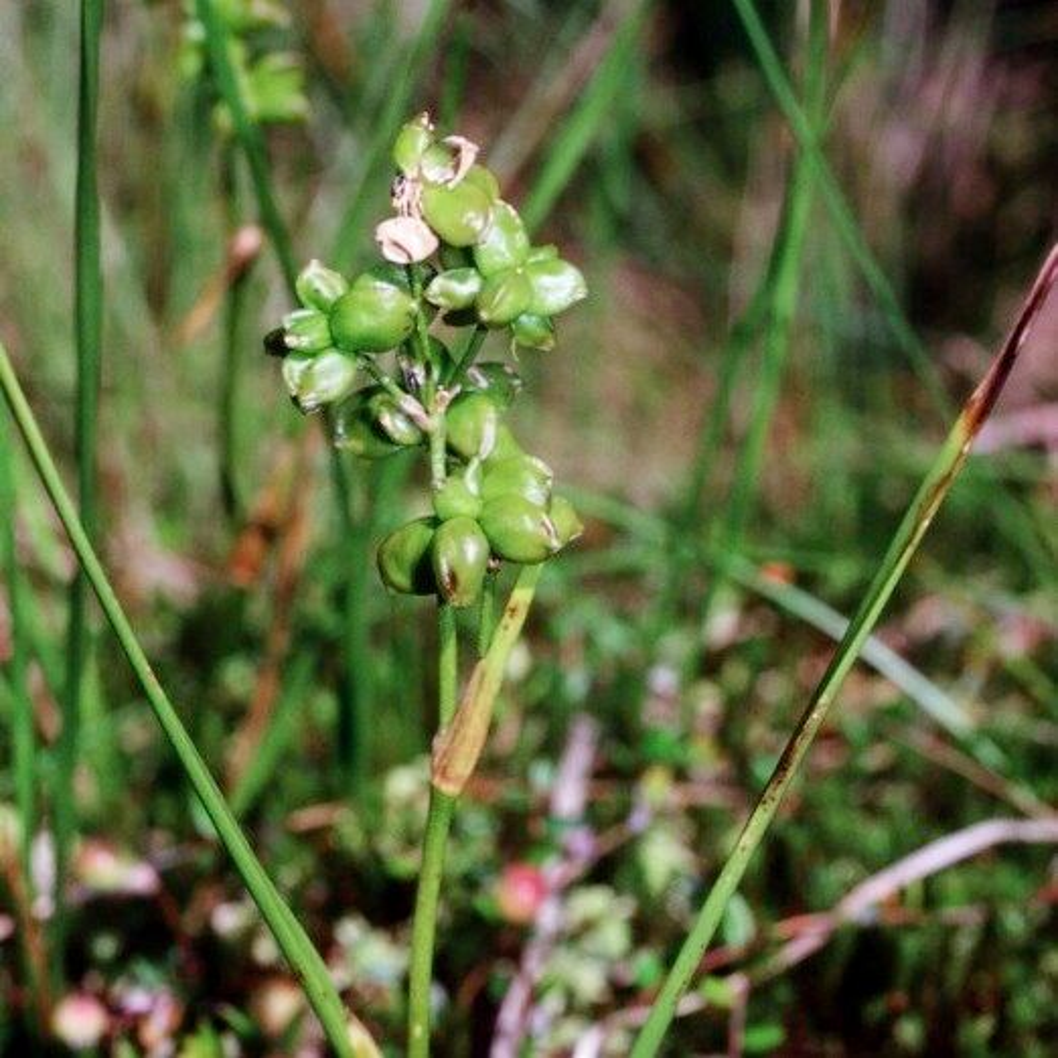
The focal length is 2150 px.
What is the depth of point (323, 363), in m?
0.168
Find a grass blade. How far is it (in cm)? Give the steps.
Location: (844, 657)
Edge pixels: (633, 1054), (1054, 252)
Size in the image = √((1054 - 633)² + (1054 - 252)²) = 906 px
Actual size ≈ 7.3 cm
Depth = focal length · actual size / size in the image = 2150 · 7.3 / 906 = 17.3 cm
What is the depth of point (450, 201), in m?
0.164
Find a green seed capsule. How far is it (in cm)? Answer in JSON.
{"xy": [461, 560], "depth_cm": 16.4}
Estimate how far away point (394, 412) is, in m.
0.171
